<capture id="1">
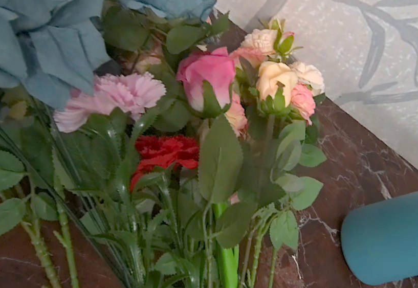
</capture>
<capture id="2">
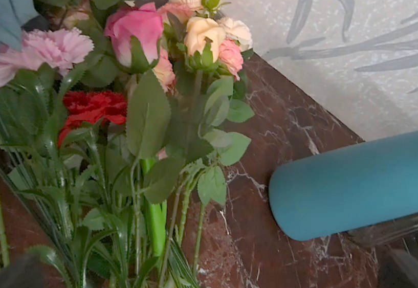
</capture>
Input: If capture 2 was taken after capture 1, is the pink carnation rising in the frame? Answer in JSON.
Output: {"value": "yes"}
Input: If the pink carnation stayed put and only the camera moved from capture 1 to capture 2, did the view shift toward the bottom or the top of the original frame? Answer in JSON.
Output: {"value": "the bottom"}
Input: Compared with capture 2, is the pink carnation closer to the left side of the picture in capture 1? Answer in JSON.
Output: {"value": "no"}
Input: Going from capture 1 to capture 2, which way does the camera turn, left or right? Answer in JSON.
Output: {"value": "right"}
